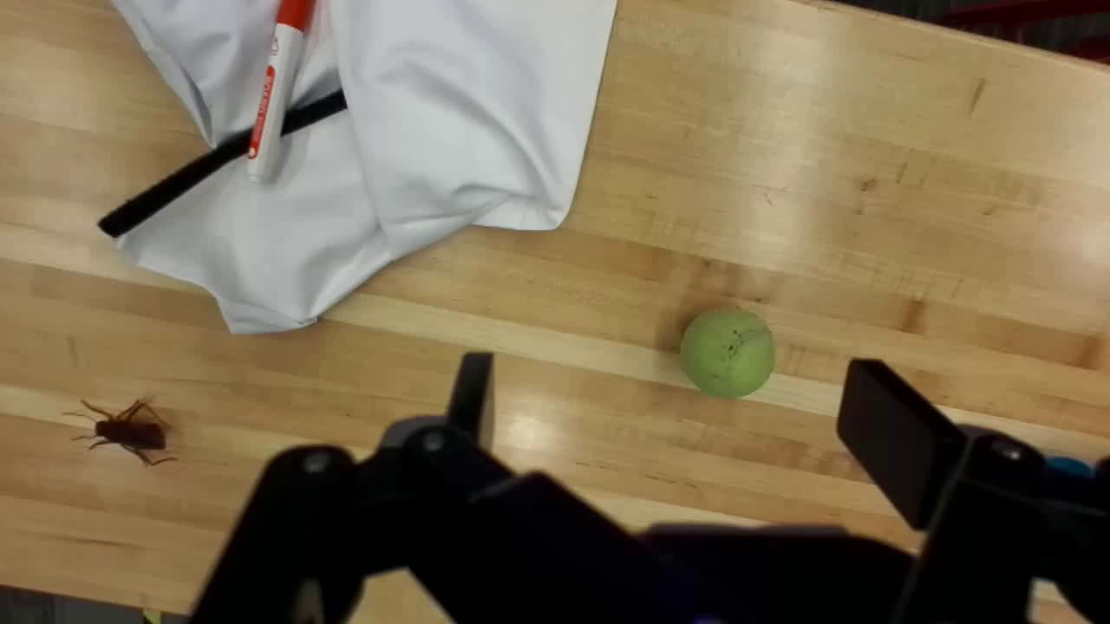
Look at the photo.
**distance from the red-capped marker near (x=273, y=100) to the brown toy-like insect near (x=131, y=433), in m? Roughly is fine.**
0.28 m

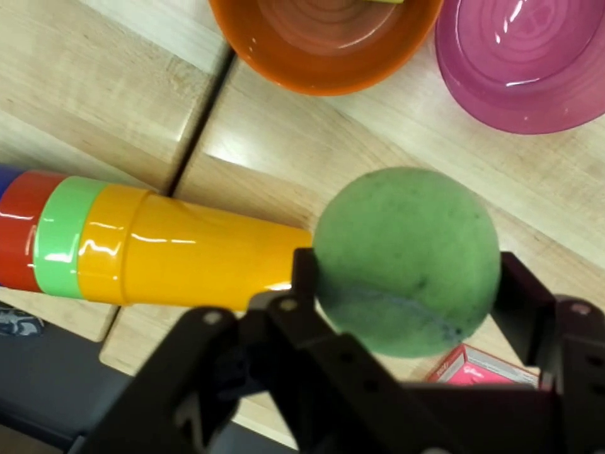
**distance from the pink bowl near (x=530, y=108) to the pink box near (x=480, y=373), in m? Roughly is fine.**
0.23 m

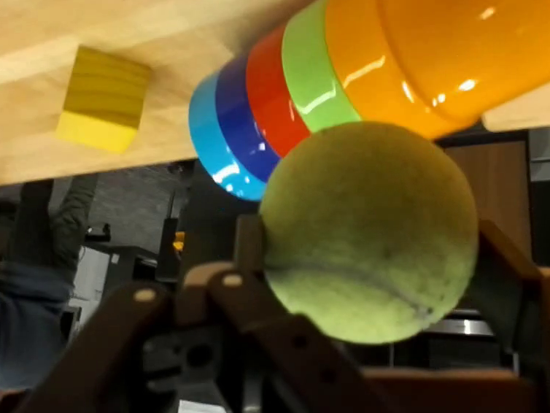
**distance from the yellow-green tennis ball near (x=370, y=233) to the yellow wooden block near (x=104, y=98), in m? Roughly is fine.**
0.28 m

